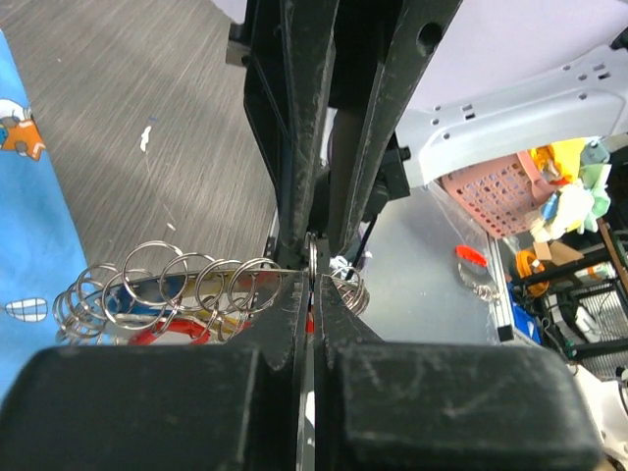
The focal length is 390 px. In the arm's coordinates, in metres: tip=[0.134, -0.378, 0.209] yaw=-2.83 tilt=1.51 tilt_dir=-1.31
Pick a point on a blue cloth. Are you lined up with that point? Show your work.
Blue cloth: pixel (42, 259)
Where the gripper would land if lowered straight down: (134, 380)
Offset right in the picture ≈ -0.082 m
Offset up in the picture ≈ 0.062 m
Picture right, in the arm's axes = (cos(yaw), sin(yaw)) = (cos(-2.83), sin(-2.83)) = (-0.952, -0.307)
Picture up, in the arm's axes = (-sin(yaw), cos(yaw)) = (0.307, -0.952)
Move = offset right * picture right + offset up * picture up = -0.082 * (-0.952, -0.307) + 0.062 * (0.307, -0.952) = (0.097, -0.034) m
Target = tip + move = (0.134, -0.378) + (0.097, -0.034) = (0.231, -0.412) m
Distance to move = sqrt(0.097^2 + (-0.034)^2) = 0.103 m
Lined up (within 0.02 m)? 0.103 >= 0.02, so no
